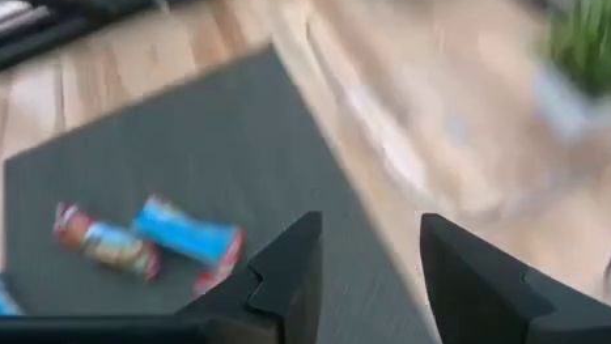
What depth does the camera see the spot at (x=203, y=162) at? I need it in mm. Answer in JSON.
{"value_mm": 476}
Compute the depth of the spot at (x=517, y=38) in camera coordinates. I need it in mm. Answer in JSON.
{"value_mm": 476}
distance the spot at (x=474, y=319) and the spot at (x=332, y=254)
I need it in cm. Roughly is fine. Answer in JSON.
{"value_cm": 32}
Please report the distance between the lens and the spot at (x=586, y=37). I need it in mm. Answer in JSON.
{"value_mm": 306}
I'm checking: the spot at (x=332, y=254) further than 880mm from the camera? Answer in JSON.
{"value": false}
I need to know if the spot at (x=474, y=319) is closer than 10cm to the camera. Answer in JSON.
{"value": true}
